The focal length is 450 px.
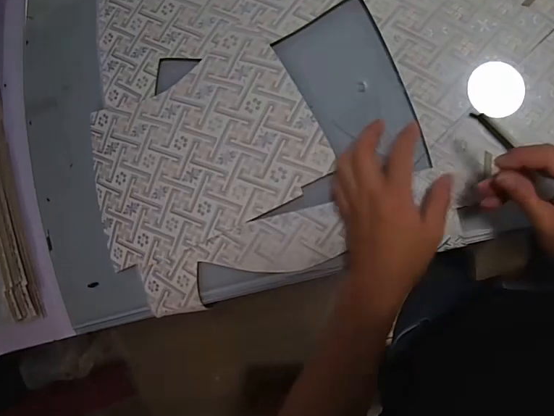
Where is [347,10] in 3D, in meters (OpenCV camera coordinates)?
(0.064, -0.225, 0.472)

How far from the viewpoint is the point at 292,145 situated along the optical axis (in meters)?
0.496

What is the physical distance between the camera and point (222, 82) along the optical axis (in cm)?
51.6

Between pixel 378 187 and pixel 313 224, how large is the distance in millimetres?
116

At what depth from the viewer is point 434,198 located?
0.415 m

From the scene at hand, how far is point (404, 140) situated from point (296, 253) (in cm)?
18.5

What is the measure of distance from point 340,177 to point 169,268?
0.865 feet

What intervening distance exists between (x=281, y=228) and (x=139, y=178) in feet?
0.680

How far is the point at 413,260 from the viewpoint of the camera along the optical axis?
1.297ft

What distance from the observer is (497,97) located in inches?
60.08

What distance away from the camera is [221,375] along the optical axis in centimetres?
163.3

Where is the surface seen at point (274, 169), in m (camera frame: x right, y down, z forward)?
(-0.003, -0.043, 0.506)

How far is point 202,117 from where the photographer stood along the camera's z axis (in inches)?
20.90

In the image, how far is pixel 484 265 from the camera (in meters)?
1.178

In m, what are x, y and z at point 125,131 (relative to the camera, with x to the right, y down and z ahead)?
(-0.208, -0.103, 0.568)

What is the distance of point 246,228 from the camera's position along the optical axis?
52.6cm
